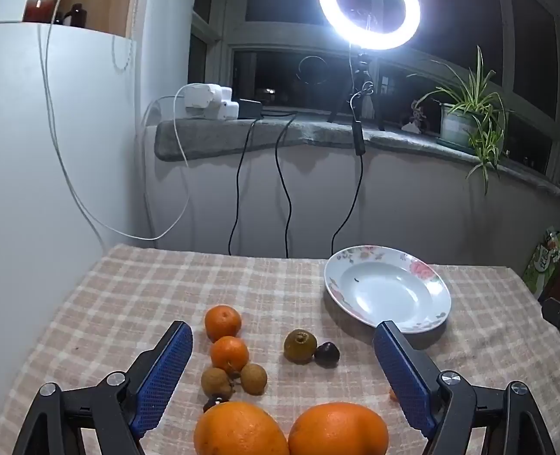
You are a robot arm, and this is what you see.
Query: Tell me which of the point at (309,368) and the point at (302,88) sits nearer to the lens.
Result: The point at (309,368)
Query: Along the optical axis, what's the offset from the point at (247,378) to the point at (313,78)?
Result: 92.9 centimetres
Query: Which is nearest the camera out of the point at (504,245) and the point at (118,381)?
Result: The point at (118,381)
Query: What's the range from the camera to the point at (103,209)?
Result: 39.8 centimetres
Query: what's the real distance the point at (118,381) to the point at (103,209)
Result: 43.6 centimetres
